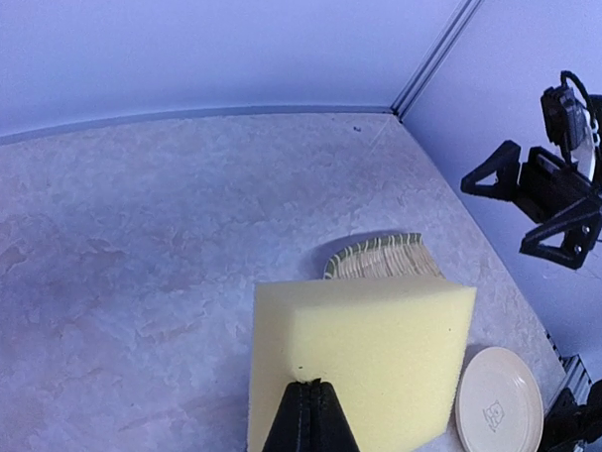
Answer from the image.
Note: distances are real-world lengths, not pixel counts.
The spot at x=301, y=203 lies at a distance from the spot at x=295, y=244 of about 7.3 centimeters.
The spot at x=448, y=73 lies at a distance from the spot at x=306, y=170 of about 46.3 centimeters.
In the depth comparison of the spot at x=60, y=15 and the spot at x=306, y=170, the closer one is the spot at x=60, y=15.
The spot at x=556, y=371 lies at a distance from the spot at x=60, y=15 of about 98.5 centimeters.
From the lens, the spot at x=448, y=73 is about 72.2 centimeters away.
